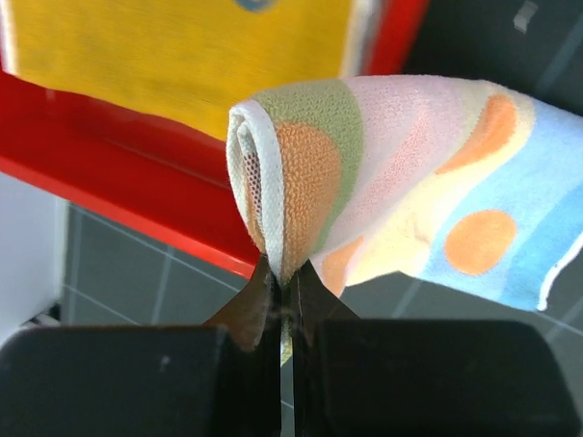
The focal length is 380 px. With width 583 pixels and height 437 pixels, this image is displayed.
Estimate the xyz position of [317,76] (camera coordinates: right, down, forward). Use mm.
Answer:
(15, -82, 216)

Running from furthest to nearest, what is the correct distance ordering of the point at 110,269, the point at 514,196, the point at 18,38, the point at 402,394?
the point at 110,269, the point at 18,38, the point at 514,196, the point at 402,394

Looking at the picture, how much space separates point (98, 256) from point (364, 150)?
353 mm

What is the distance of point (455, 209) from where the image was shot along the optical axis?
0.212m

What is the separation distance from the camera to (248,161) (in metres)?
0.117

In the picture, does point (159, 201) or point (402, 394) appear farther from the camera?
point (159, 201)

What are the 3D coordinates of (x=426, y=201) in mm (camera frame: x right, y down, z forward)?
(73, -9, 205)

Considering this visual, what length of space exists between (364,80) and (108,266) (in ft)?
1.155

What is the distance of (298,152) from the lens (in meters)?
0.114

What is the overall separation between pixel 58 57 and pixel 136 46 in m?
0.062

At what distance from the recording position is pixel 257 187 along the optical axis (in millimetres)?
117

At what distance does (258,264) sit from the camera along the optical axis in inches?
5.15

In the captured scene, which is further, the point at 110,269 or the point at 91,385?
the point at 110,269

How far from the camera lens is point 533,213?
0.209m

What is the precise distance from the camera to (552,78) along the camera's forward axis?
0.716 ft

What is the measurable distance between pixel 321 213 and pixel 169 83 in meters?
0.180

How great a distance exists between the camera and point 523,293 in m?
0.229

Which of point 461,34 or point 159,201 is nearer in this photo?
point 461,34

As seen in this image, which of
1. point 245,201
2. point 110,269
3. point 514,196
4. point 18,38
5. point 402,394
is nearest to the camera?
point 402,394

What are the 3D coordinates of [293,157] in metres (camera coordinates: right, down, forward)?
(0.001, -0.018, 0.113)

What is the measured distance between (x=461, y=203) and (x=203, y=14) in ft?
0.624

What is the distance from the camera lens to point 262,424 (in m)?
0.069

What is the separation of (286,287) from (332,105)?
6.1 centimetres
